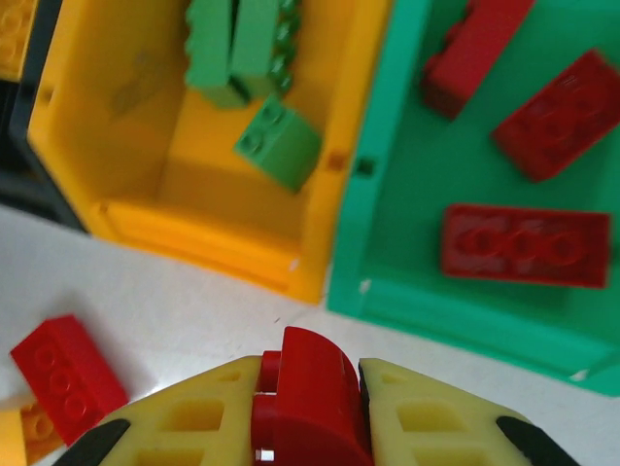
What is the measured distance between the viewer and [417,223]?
191 mm

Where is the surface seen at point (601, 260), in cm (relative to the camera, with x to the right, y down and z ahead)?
(12.0, 1.1, 15.7)

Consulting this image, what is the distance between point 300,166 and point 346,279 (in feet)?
0.228

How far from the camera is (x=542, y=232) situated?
163mm

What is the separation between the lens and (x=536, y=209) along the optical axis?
0.159m

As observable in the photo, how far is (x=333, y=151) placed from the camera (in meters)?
0.124

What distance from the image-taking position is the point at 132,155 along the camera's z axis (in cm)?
18.7

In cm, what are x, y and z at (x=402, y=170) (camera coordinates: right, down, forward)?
(4.7, -3.1, 19.3)

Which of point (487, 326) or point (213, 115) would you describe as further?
point (213, 115)

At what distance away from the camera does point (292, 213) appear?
0.203m

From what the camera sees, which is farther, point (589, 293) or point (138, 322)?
point (138, 322)

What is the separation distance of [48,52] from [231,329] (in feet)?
0.495

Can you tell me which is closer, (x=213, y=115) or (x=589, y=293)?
(x=589, y=293)

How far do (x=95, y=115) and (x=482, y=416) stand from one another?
17.2 centimetres

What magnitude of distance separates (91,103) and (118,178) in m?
0.037

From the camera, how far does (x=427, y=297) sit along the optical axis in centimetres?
14.9

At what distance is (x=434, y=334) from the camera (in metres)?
0.158

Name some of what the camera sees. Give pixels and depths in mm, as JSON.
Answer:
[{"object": "orange-yellow container", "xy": [194, 244], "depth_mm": 172}, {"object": "green container", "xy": [417, 293], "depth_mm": 149}, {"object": "curved red lego", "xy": [305, 419], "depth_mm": 65}]
